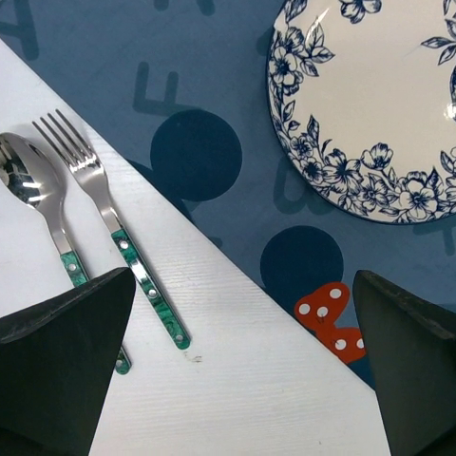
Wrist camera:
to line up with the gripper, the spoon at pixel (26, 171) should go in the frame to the right.
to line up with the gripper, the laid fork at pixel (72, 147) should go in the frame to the right.
